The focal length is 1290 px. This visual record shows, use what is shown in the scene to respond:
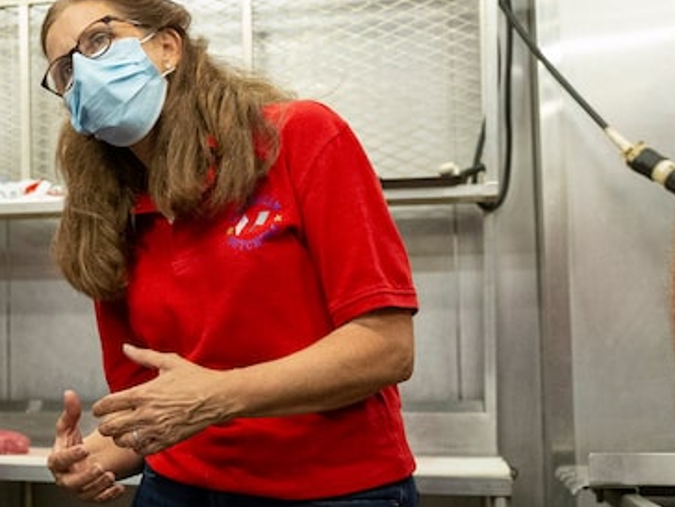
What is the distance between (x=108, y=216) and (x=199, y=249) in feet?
0.53

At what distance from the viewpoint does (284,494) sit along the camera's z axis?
143 cm

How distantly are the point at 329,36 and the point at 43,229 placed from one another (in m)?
1.01

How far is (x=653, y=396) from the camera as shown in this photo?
3193 mm

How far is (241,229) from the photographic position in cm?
150

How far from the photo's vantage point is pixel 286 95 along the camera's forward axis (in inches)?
63.0

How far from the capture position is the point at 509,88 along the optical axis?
3.51m

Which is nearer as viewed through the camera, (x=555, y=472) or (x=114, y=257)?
(x=114, y=257)

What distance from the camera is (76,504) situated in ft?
12.2

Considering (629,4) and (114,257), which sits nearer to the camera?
(114,257)

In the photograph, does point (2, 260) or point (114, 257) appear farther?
point (2, 260)

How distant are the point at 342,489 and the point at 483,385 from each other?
2201 millimetres

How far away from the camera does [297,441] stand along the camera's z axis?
1455 mm

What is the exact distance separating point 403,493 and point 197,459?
0.77ft

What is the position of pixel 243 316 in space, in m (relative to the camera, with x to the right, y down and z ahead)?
(-0.11, 0.07, 1.49)

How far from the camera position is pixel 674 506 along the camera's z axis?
98.4 inches

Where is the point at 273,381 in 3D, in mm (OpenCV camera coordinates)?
(-68, 135, 1379)

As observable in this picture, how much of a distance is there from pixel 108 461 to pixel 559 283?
1.87m

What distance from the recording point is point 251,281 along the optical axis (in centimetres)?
149

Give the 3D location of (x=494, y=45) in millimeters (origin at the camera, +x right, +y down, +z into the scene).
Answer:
(390, -523, 3317)

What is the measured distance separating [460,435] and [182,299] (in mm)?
2102
